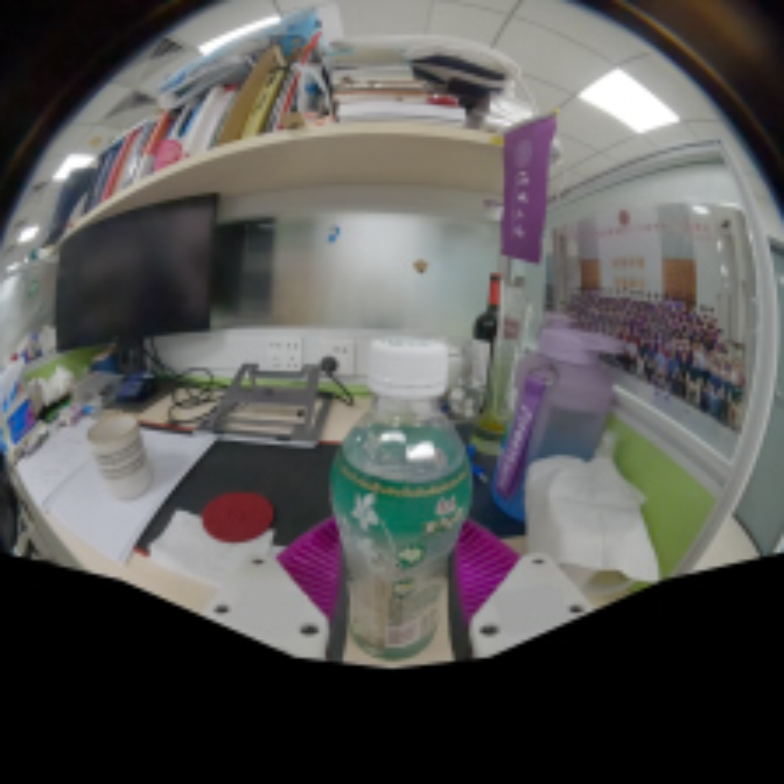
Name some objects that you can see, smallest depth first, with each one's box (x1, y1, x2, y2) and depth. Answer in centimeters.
- white tissue pack: [525, 455, 662, 581], 17.6 cm
- purple pennant flag: [500, 116, 556, 262], 25.3 cm
- red round coaster: [203, 494, 273, 542], 28.2 cm
- black desk mat: [136, 441, 525, 662], 36.6 cm
- wine bottle: [472, 273, 500, 385], 56.4 cm

